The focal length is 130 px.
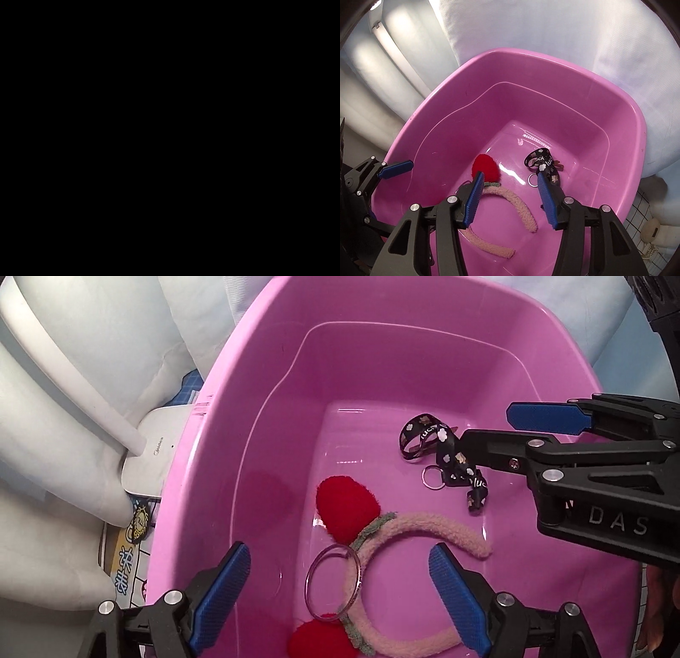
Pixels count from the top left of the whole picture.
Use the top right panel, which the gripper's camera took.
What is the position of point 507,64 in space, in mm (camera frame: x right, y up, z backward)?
(-5, 123, -175)

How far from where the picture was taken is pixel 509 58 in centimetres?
16.1

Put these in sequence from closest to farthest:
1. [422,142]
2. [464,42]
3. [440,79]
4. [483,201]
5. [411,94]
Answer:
1. [464,42]
2. [422,142]
3. [483,201]
4. [411,94]
5. [440,79]

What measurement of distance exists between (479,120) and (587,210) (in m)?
0.224

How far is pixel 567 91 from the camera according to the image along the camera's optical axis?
0.491 feet

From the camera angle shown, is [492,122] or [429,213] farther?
[492,122]

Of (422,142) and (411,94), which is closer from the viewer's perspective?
(422,142)

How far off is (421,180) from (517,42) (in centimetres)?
28.1

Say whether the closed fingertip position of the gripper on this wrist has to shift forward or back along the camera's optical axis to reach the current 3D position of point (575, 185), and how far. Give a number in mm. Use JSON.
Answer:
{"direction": "forward", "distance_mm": 73}

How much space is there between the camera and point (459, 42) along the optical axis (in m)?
0.134

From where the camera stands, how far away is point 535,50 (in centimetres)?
16.5

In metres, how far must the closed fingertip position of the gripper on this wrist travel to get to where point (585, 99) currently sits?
0.132

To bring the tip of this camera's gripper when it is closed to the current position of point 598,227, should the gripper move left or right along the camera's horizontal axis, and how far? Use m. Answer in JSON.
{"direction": "right", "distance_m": 0.053}

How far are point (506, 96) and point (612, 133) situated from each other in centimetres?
19.4

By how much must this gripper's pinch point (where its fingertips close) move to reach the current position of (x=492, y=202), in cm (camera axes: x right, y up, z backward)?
(-3.8, -8.3, -12.0)

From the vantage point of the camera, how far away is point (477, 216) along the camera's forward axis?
242 millimetres

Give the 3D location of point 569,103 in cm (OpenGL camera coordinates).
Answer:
(8.2, 5.8, -16.4)

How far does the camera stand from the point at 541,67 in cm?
14.5

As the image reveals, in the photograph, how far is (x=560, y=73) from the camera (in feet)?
0.445

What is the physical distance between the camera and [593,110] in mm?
140

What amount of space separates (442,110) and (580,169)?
0.859 feet

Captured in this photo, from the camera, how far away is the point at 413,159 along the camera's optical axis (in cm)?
16.2

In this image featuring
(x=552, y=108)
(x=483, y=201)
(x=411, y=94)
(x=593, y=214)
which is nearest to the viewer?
(x=593, y=214)

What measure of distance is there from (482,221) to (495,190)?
8.2cm

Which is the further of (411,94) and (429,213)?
(411,94)

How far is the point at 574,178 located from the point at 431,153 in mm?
266

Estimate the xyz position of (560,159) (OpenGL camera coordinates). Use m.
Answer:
(0.105, -0.032, -0.262)
